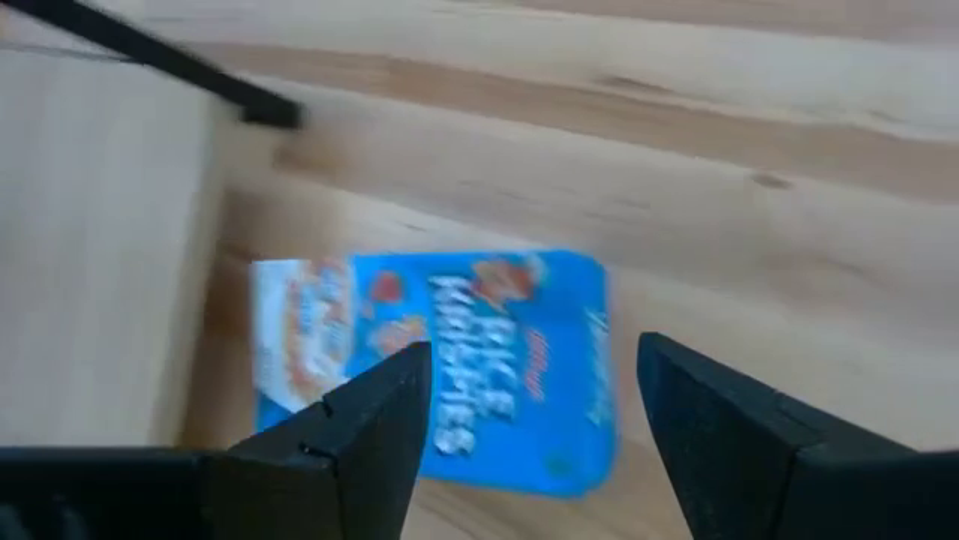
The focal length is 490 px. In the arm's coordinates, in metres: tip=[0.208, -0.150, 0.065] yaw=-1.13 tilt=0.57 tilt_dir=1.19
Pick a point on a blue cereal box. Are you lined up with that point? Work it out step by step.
Blue cereal box: at (507, 308)
Spot straight below the gripper: (578, 339)
Offset right in the image ≈ -0.022 m
Offset up in the image ≈ 0.009 m
Image right, in the arm's axes = (cos(yaw), sin(yaw)) = (cos(-1.13), sin(-1.13)) = (0.427, -0.904)
Image up, in the arm's axes = (-sin(yaw), cos(yaw)) = (0.904, 0.427)
Move = offset right × image right + offset up × image up = -0.022 × (0.427, -0.904) + 0.009 × (0.904, 0.427) = (-0.001, 0.024) m
Target = tip + move = (0.208, -0.150) + (-0.001, 0.024) = (0.207, -0.126) m
Length of the move = √((-0.001)² + 0.024²) = 0.024 m
Lined up (within 0.02 m)? 0.024 ≥ 0.02, so no
